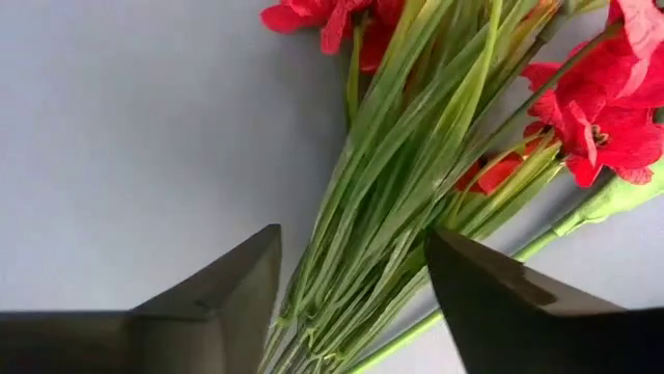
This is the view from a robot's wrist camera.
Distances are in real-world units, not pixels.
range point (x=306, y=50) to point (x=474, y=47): 54 millimeters
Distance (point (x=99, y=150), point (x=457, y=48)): 119 millimeters
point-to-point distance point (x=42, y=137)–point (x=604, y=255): 224 millimeters
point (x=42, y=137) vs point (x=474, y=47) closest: point (x=474, y=47)
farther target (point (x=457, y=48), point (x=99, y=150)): point (x=99, y=150)
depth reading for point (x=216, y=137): 118 millimeters
